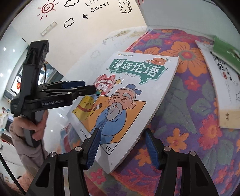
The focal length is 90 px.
<question>Between pixel (83, 42) and the flowered cloth at pixel (187, 105), what's the distance? [m]</question>
<answer>1.476 m</answer>
<question>Not the pixel distance, the real one: how far is pixel (144, 66) from pixel (180, 111)? [m]</question>
<answer>0.103 m</answer>
<question>At what distance from the camera does pixel (83, 42) appear? [m]</question>
<answer>1.046 m</answer>
<question>What's the camera's distance to the flowered cloth at pixel (187, 105)? [m]</question>
<answer>0.107 m</answer>
<question>Pick the farther one: pixel (41, 98) or pixel (91, 49).</question>
<answer>Pixel (91, 49)</answer>
<question>What's the range from the camera to pixel (74, 43)? [m]</question>
<answer>0.974 m</answer>
